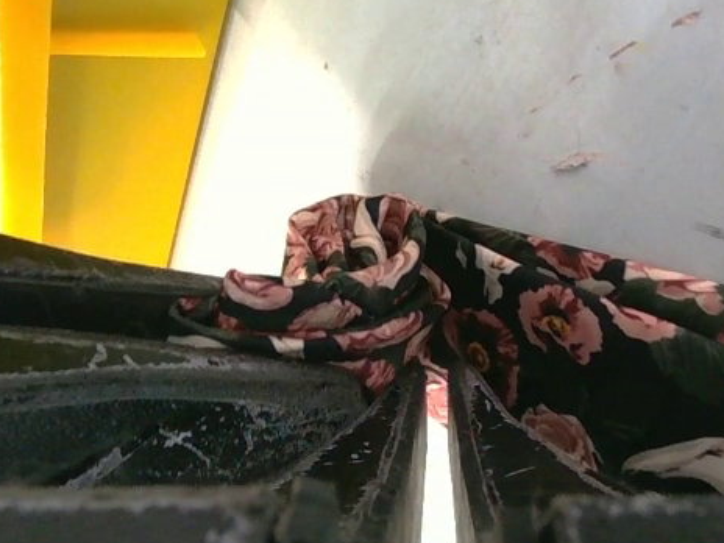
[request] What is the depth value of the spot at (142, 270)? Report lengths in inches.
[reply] 4.3 inches
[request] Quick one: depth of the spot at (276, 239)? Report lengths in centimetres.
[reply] 20.1 centimetres
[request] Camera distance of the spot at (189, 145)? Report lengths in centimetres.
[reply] 22.0 centimetres
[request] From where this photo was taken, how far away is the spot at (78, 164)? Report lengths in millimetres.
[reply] 194 millimetres
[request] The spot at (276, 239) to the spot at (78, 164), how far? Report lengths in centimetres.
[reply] 5.7 centimetres
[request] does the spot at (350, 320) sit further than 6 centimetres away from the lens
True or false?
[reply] true
